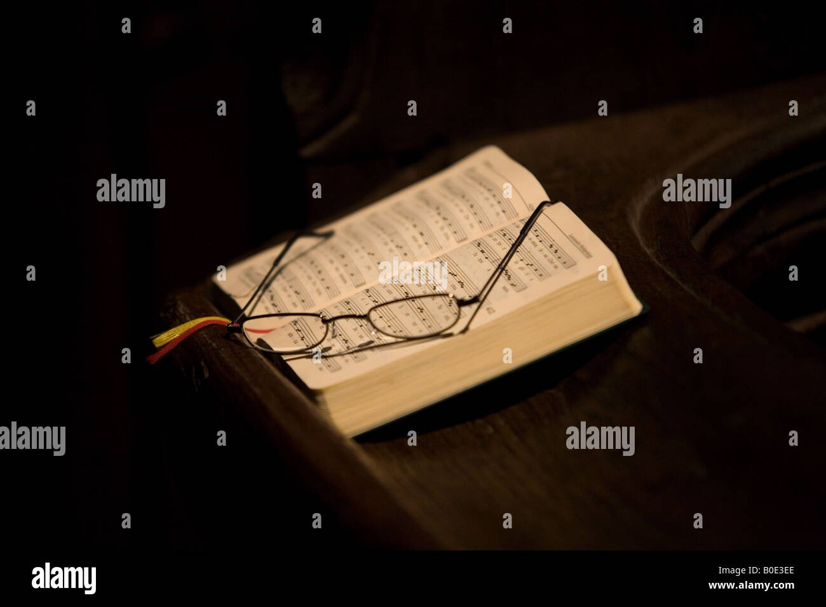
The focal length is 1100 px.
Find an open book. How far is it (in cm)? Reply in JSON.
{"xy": [457, 265], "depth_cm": 59.3}
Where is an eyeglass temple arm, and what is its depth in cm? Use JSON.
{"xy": [504, 263], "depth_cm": 57.9}
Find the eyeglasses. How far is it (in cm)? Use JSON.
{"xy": [377, 317], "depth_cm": 57.4}
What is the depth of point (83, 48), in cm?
80.8
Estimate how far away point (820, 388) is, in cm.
52.8
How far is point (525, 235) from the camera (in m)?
0.591
